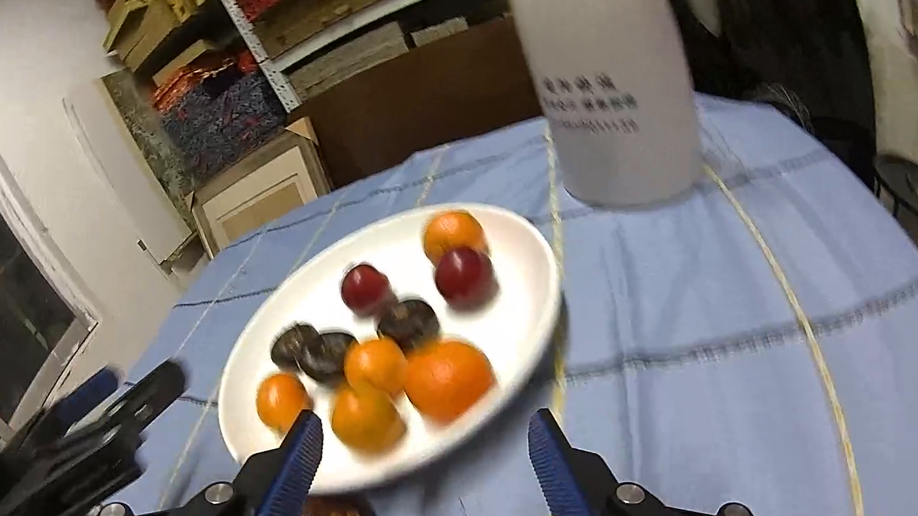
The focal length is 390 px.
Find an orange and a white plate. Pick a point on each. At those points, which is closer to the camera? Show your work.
Orange: at (451, 375), depth ≈ 18.2 cm
White plate: at (511, 328), depth ≈ 23.5 cm
Comparison: 18.2 < 23.5
Closer: orange
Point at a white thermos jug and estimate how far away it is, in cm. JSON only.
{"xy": [592, 14], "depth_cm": 18.9}
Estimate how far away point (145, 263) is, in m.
1.188
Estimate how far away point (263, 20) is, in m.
0.852
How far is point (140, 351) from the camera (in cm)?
114.6
